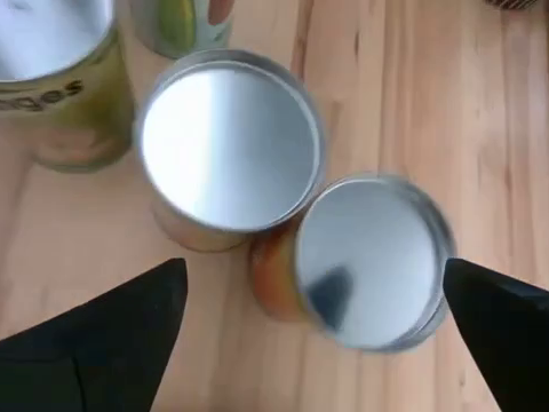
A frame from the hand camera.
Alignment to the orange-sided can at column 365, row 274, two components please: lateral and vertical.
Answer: 2 centimeters right and 2 centimeters down in the gripper's own frame.
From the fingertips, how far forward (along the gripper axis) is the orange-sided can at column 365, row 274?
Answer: 3 centimeters ahead.
